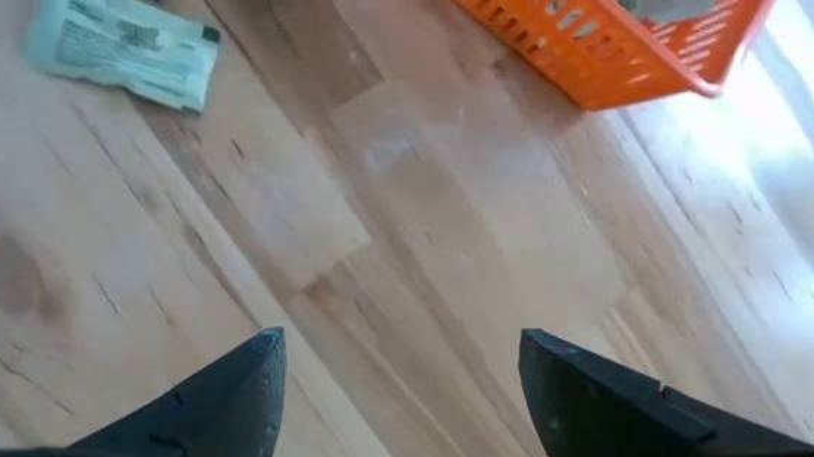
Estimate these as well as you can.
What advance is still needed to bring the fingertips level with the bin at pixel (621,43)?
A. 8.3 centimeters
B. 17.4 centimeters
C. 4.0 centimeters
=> A
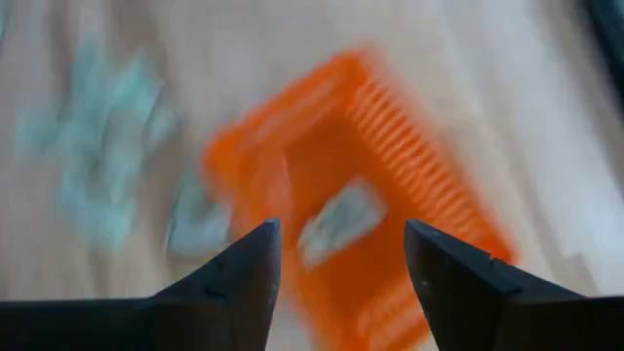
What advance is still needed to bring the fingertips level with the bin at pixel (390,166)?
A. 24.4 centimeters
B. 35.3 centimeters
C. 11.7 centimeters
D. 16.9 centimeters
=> C
